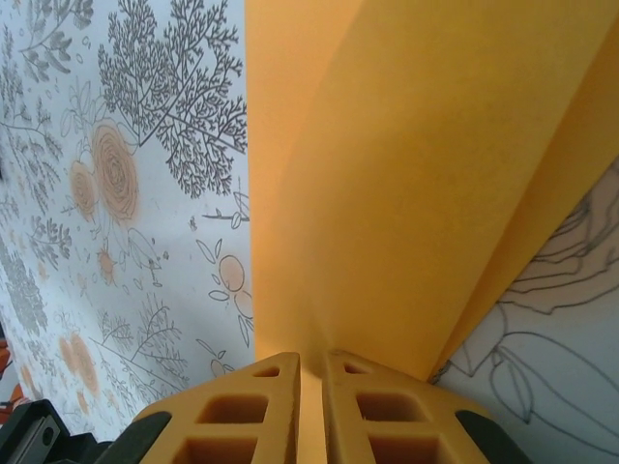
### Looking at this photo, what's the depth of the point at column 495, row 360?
Close to 6.6 centimetres.

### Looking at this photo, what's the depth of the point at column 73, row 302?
Close to 24.3 centimetres.

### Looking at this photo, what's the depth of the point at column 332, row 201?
Close to 8.0 centimetres.

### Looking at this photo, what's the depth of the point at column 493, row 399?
Close to 6.8 centimetres.

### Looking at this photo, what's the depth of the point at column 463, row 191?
Close to 6.2 centimetres.

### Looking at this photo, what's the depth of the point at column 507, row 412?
Close to 6.7 centimetres.

